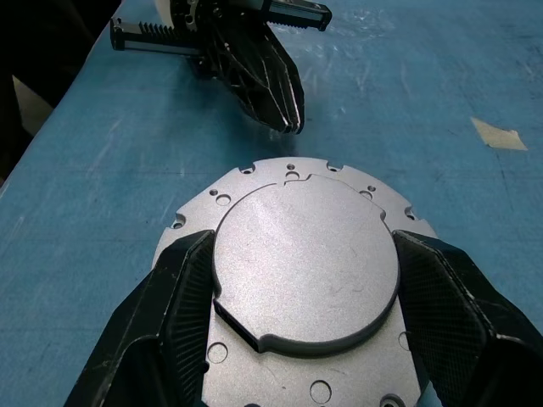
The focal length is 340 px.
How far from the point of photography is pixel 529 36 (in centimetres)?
29.5

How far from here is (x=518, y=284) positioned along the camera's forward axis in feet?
0.485

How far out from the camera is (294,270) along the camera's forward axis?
0.089 meters

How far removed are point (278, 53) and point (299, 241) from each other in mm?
101

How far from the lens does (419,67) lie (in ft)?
0.847

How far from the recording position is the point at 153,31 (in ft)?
0.551

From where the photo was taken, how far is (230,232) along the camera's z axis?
96 millimetres

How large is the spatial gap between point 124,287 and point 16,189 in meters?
0.088

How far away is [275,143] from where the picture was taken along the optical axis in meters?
0.194

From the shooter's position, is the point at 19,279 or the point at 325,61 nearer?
the point at 19,279

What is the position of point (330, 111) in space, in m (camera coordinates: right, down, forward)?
(0.041, -0.062, 0.217)

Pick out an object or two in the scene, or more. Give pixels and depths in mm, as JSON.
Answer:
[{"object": "lid", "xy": [306, 276], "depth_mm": 88}]

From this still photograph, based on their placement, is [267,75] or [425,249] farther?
[267,75]

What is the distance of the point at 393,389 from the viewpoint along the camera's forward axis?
76mm

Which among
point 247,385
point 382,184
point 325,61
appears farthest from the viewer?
point 325,61

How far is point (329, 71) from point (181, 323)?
226mm

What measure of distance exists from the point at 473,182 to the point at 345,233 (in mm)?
129

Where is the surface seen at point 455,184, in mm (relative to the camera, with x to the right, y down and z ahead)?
(104, -12, 184)
